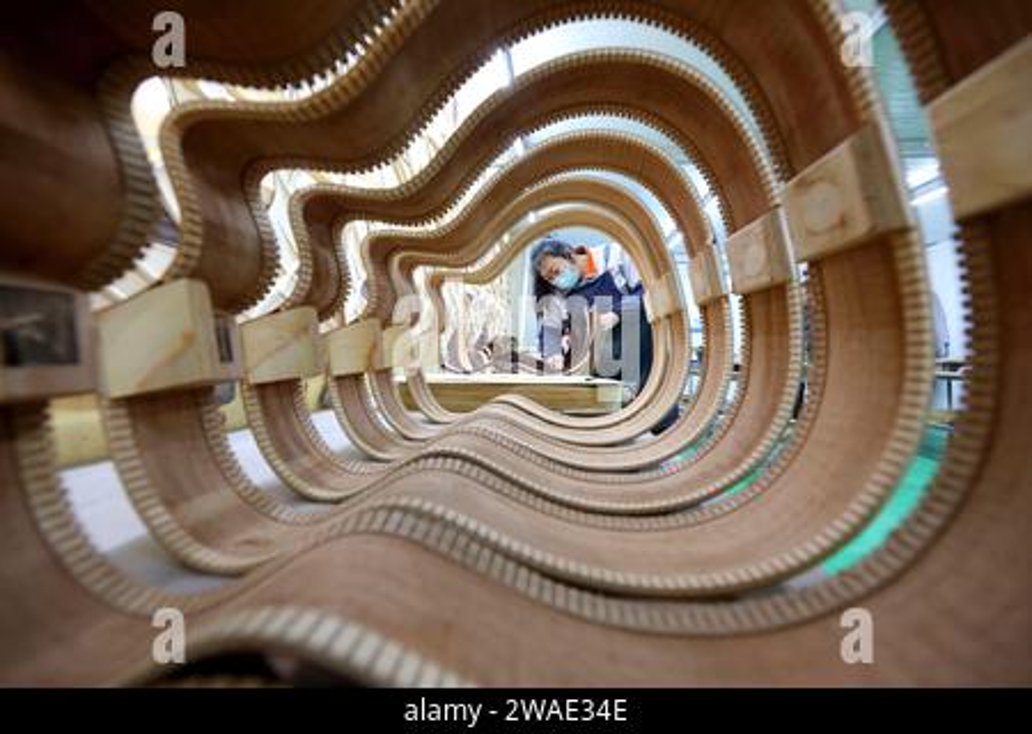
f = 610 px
Q1. Find the real distance, not the image one, between the worker located at column 583, row 299 and the wooden plank located at column 524, row 386. [cm] Number only.
A1. 116.9

Q2. Find the real distance, not the image one, between the surface at column 108, row 168 and the surface at column 968, row 519. [cm] Number only.
A2. 106.0

Q3. Find the real distance, not the image one, between the surface at column 1014, row 79 and the surface at column 1012, row 290. [cm] Number only.
A3. 21.1

Q4. How far off is the worker located at column 583, row 299 from whoever took this picture? [cm] Number only.
A4. 314.8

Q5. Which is nearest the camera out of the surface at column 108, row 168 and the wooden plank located at column 524, row 386?
A5. surface at column 108, row 168

Q6. In this picture, how far from the camera is the surface at column 1014, row 79? [cm] Number only.
A6. 60.2

Q7. Depth reading at the surface at column 1012, row 290? [cm] Number only.
A7. 65.5

Q8. How far is the surface at column 968, row 519 from where the picture was taken? [cm] Number only.
A8. 65.9

